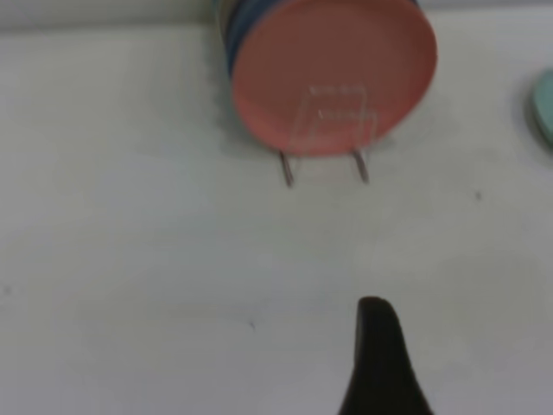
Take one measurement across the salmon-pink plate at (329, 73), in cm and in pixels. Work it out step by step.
True span: about 19.5 cm
Edge pixels: (232, 77), (431, 77)
Apparent span = 431 - 232 = 199 px
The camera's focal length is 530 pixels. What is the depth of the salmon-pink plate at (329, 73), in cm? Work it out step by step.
Distance from the camera = focal length * true span / apparent span = 530 * 19.5 / 199 = 51.9 cm
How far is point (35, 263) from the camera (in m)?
0.471
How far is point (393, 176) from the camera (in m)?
0.578
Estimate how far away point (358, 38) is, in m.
0.489
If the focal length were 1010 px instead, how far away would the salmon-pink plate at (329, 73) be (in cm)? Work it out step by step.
Distance from the camera = focal length * true span / apparent span = 1010 * 19.5 / 199 = 99.0 cm
